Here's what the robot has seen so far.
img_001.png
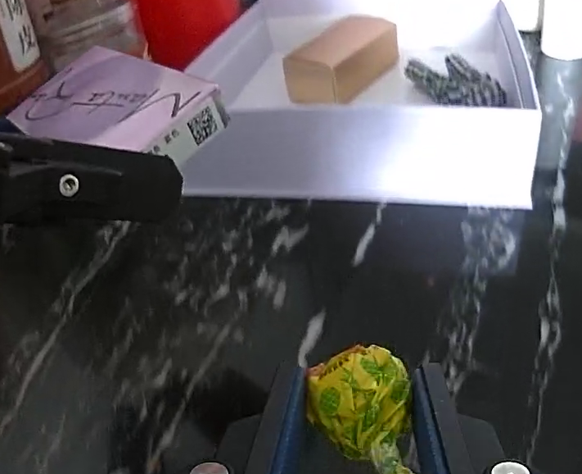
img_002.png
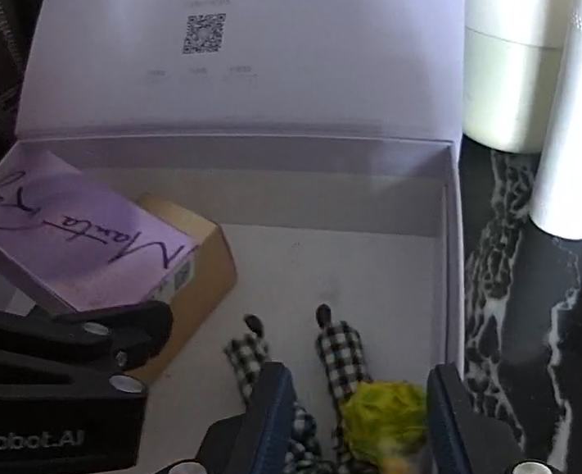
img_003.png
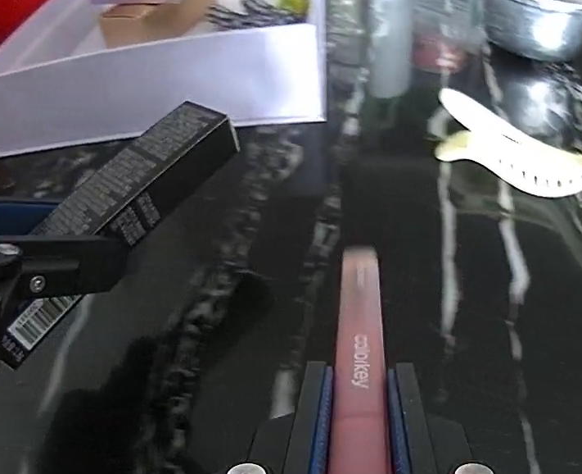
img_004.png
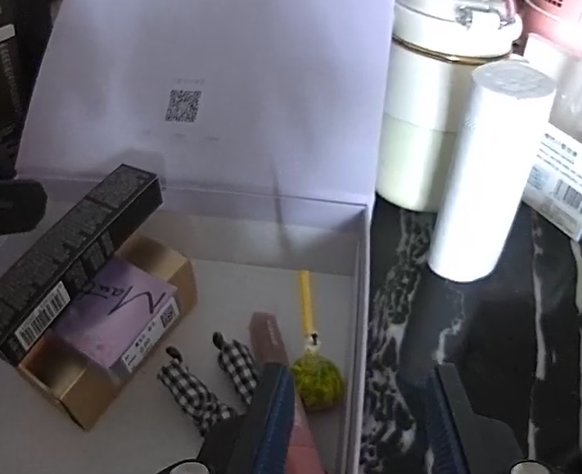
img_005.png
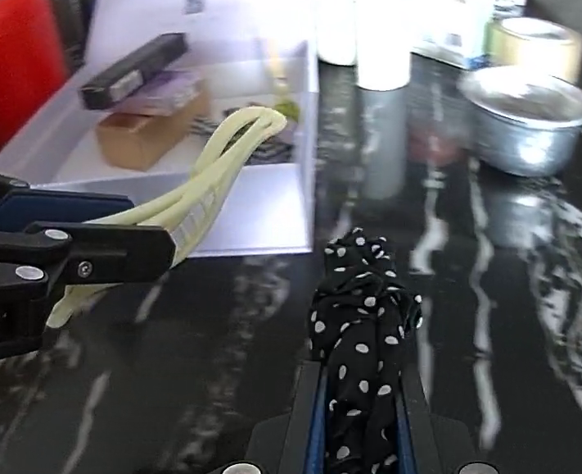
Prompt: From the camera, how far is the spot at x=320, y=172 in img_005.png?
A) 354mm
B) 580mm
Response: A

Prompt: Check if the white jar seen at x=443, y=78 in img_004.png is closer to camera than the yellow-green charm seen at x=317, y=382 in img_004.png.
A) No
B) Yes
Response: A

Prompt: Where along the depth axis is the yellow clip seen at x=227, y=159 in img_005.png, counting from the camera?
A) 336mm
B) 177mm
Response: B

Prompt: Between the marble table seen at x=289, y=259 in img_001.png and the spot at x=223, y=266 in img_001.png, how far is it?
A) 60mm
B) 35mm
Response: B

